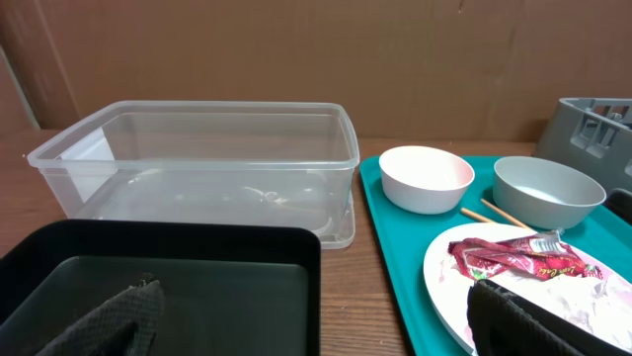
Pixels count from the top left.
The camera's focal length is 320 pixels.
[request] Check whether the red wrapper sits less than 0.6 m away from the jaw tips.
[reply] yes
[request] Where is the black tray at pixel [235, 272] left-right relative to the gripper fingers, and how far in meters? Roughly is fine.
[reply] left: 0.08 m
[request] How far ahead along the tool axis is the black tray at pixel [235, 272] from the TCP in meters? Roughly is fine.
[reply] 0.17 m
